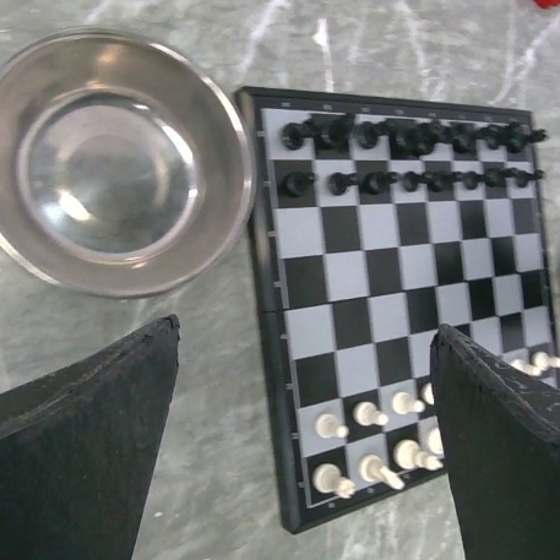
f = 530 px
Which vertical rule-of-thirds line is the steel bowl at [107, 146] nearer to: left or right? left
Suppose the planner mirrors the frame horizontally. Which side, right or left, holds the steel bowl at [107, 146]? right
